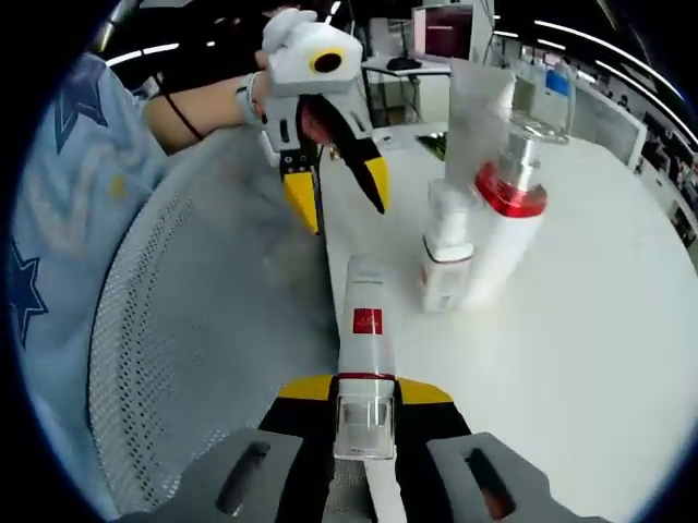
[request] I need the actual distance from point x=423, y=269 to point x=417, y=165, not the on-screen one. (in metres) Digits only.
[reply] 0.245
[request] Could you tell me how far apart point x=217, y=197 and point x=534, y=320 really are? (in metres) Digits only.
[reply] 0.348
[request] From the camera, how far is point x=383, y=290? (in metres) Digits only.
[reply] 0.132
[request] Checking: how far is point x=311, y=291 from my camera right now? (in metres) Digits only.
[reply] 0.230
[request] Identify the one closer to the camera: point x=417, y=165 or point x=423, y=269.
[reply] point x=423, y=269
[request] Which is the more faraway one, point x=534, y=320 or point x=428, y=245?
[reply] point x=534, y=320
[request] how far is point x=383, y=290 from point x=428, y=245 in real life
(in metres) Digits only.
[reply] 0.039
